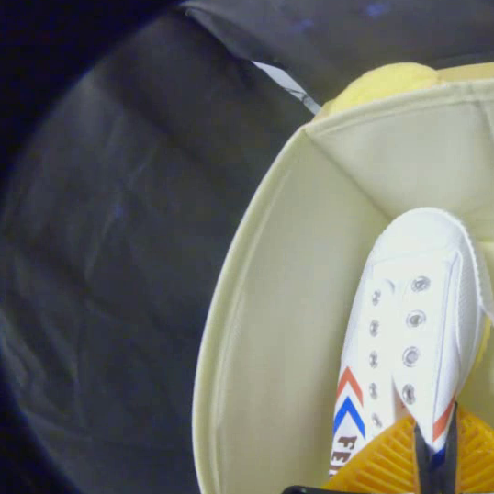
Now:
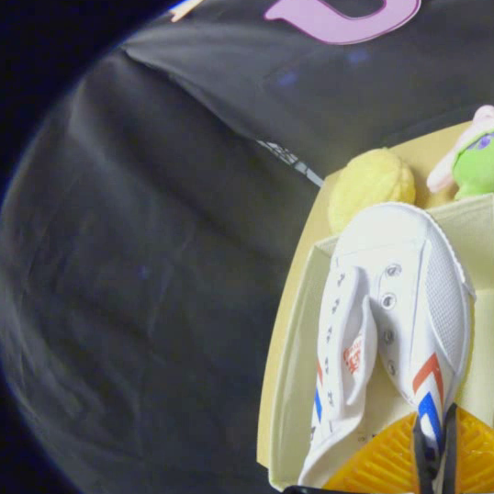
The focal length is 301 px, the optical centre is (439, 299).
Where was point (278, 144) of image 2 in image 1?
[279, 67]
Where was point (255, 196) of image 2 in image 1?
[240, 118]
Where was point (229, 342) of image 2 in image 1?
[180, 290]
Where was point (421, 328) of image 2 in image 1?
moved
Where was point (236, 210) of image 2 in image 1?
[214, 132]
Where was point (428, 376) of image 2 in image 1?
moved
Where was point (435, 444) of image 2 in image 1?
on the gripper
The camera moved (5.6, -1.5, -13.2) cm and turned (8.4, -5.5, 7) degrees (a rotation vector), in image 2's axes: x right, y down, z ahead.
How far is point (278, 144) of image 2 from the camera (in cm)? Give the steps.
Match in image 1: (279, 67)
Lens distortion: too large to triangulate
Estimated depth ≈ 67.4 cm
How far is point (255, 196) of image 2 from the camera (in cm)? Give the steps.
Match in image 1: (240, 118)
Lens distortion: too large to triangulate
Estimated depth ≈ 67.4 cm
